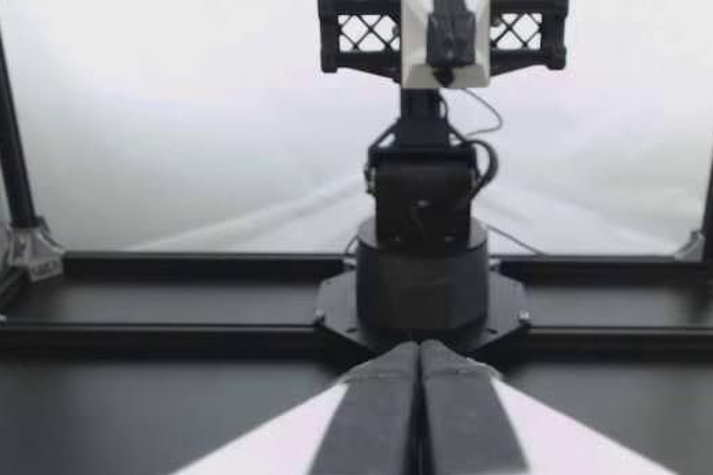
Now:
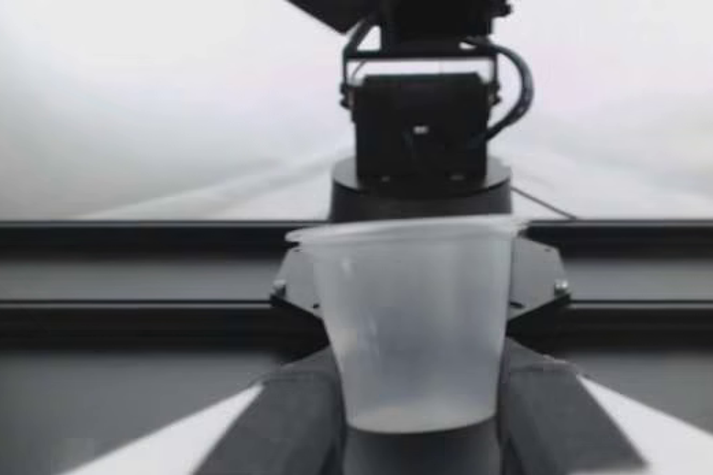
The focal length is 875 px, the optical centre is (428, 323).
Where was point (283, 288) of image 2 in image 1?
[323, 316]
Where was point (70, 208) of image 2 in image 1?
[133, 235]
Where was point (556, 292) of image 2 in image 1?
[520, 321]
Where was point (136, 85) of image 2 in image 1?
[187, 137]
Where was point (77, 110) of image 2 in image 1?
[141, 157]
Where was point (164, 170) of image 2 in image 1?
[208, 203]
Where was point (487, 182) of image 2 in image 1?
[471, 244]
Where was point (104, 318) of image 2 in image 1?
[193, 337]
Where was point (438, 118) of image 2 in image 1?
[436, 195]
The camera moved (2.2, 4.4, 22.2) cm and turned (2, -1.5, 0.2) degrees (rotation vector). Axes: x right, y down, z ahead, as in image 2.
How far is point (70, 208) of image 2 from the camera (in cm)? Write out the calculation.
In image 1: (133, 235)
Lens distortion: small
Corrected for the turn = (133, 235) rotated by (-2, 1.5, -0.2) degrees = (159, 267)
Disparity in x = 159 - 70 = 89 px
Pixels from centre = 159 - 428 = -269 px
Depth = (focal length × move right - pixels from centre × move ahead) / disparity = (875 × 2.2 - (-269) × 22.2) / 89 = (1925 - (-5971.8)) / 89 = 7896.8 / 89 = 88.7 cm
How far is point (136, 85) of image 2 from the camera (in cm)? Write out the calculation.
In image 1: (187, 137)
Lens distortion: small
Corrected for the turn = (187, 137) rotated by (-2, 1.5, -0.2) degrees = (212, 171)
Disparity in y = 171 - 85 = 86 px
Pixels from centre = 171 - 323 = -152 px
Depth = (focal length × move down - pixels from centre × move ahead) / disparity = (875 × 4.4 - (-152) × 22.2) / 86 = (3850 - (-3374.4)) / 86 = 7224.4 / 86 = 84.0 cm
